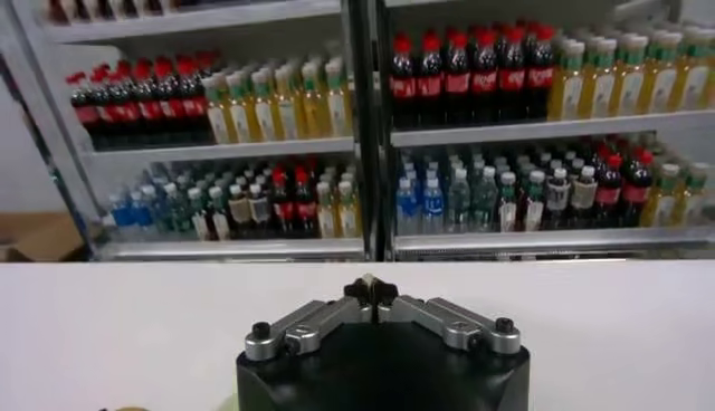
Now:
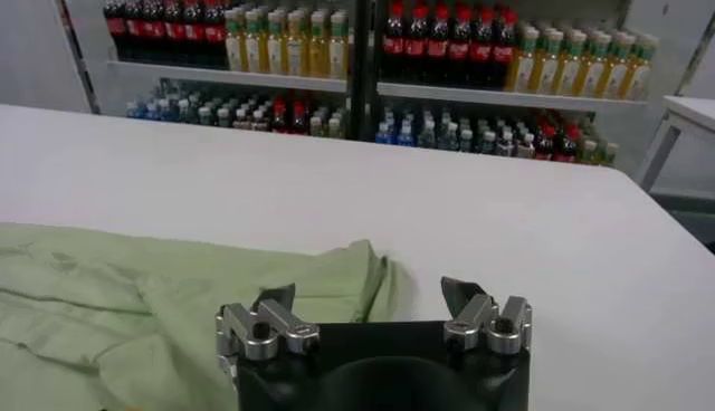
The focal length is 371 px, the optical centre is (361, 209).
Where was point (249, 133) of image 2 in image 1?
[212, 269]
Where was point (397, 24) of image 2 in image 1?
[405, 62]
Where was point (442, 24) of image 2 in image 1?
[460, 53]
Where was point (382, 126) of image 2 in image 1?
[403, 183]
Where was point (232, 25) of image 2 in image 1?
[213, 93]
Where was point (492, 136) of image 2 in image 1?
[540, 177]
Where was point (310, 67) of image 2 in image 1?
[308, 127]
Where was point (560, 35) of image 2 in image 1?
[612, 43]
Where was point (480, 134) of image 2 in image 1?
[525, 175]
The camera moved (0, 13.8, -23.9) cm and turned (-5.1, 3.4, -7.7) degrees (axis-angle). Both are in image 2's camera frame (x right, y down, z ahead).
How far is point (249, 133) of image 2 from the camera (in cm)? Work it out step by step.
Same point in image 1: (212, 269)
Lens distortion: small
Corrected for the turn = (212, 269) rotated by (5.1, -3.4, 7.7) degrees = (182, 214)
Shift in y = 214 − 133 = 81 px
Pixels from centre = 214 − 209 = 5 px
Depth = (focal length × move down − pixels from centre × move ahead) ÷ shift = (371 × 13.8 − 5 × (-23.9)) ÷ 81 = (5119.8 − (-119.5)) ÷ 81 = 5239.3 ÷ 81 = 64.7 cm
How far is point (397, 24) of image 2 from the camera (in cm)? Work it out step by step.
Same point in image 1: (405, 62)
Lens distortion: small
Corrected for the turn = (405, 62) rotated by (5.1, -3.4, 7.7) degrees = (406, 30)
Shift in x = 406 − 397 = 9 px, too small to triangulate
Depth by eye ≈ 118.7 cm
